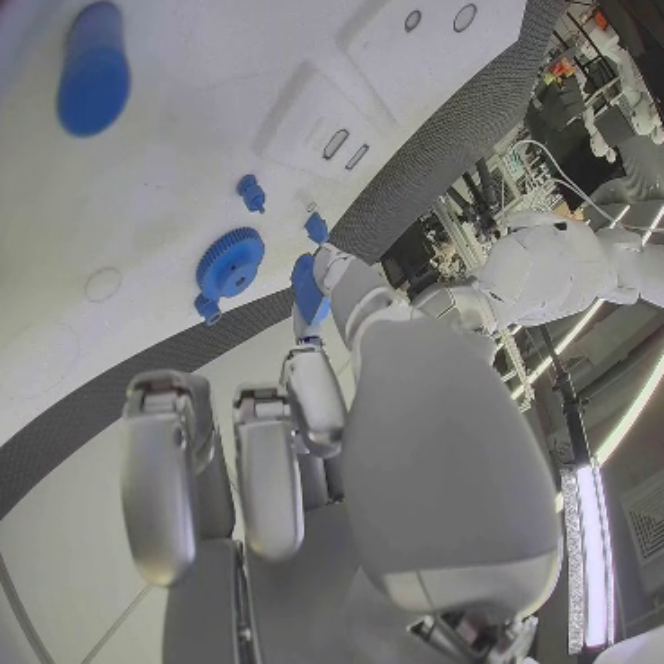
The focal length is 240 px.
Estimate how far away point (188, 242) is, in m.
0.14
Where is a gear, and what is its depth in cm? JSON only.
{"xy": [229, 260], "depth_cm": 17.2}
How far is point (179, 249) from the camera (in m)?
0.13
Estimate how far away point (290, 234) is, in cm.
24.4
